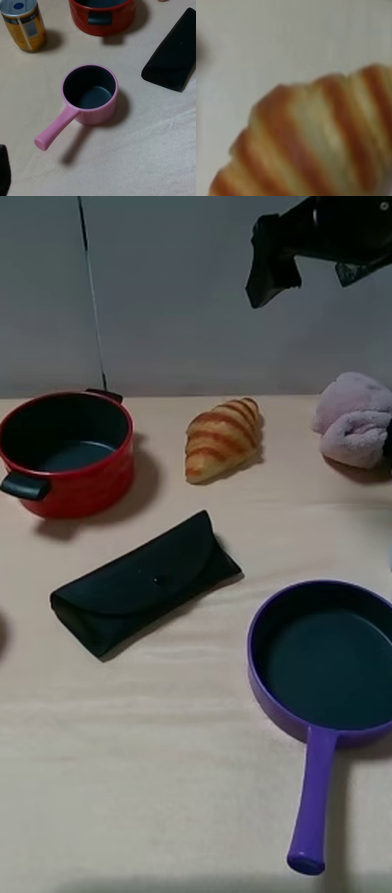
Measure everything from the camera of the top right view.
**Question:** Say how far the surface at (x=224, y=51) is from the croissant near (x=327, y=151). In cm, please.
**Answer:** That's roughly 11.4 cm.

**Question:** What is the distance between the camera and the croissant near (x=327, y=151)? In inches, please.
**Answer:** The depth is 11.5 in.

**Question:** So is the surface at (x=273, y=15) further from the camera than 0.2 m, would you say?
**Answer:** yes

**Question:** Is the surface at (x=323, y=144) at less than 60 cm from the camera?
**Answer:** yes

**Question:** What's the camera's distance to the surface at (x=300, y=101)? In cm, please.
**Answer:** That's 31.0 cm.

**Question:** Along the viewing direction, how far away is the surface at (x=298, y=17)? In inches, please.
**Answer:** Its depth is about 14.6 in.

